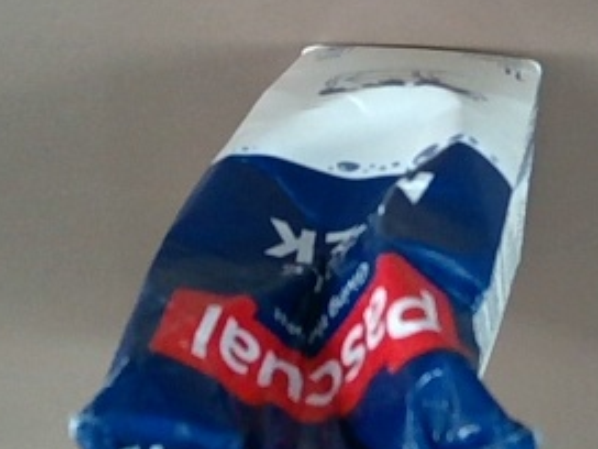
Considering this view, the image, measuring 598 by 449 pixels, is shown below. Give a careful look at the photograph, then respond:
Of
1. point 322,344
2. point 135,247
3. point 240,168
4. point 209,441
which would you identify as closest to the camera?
point 209,441

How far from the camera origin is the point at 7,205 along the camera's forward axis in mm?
315

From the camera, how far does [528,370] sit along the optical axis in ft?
1.020

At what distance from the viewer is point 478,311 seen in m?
0.137

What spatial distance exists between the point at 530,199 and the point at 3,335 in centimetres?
20.6

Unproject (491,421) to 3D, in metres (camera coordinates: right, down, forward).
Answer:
(0.025, 0.026, 0.113)

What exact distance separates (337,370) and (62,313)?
22.3 centimetres

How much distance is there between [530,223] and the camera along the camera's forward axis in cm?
28.3

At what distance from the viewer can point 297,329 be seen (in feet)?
0.462

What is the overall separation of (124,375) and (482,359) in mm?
57

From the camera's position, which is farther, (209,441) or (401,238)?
(401,238)

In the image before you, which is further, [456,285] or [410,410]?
[456,285]

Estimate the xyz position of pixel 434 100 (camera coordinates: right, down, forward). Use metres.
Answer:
(0.034, -0.031, 0.211)

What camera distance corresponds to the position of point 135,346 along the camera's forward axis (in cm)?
12.8

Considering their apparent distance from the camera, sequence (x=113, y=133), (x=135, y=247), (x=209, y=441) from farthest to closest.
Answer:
1. (x=135, y=247)
2. (x=113, y=133)
3. (x=209, y=441)

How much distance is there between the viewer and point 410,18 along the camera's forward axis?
0.845 ft

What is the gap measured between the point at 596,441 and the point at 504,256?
0.605 feet

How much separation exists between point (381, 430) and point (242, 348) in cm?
2.6

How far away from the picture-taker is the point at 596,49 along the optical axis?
0.826 feet

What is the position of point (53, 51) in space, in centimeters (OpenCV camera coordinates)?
(-8.0, -5.7, 28.3)

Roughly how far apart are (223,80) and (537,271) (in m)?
0.125

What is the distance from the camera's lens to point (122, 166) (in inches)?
11.79

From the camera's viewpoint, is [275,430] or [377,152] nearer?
[275,430]
